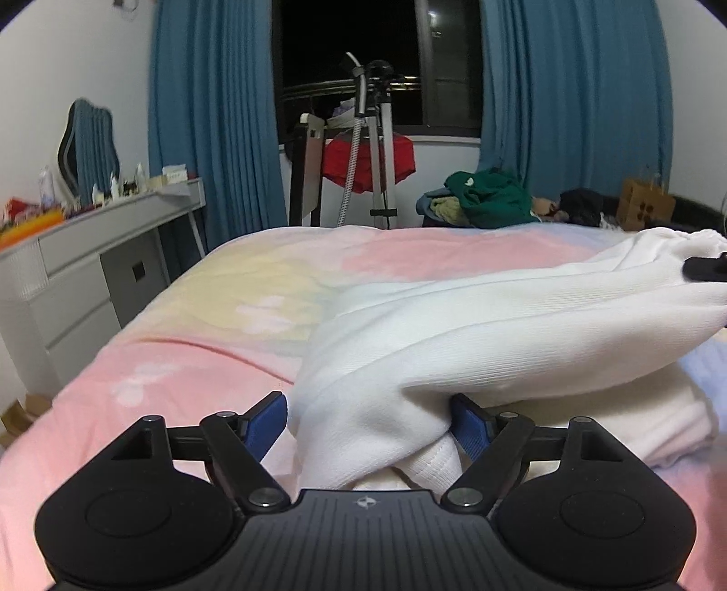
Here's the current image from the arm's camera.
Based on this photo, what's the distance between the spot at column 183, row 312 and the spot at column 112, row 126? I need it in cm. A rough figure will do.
It's about 171 cm.
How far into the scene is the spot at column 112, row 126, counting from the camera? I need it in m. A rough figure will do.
The depth is 1.21 m.
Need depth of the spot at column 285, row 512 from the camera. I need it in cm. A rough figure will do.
Depth: 6 cm.
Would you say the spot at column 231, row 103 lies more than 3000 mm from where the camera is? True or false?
False.
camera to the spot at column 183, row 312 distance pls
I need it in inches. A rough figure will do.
Depth: 15 in.
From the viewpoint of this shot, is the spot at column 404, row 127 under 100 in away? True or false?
True.
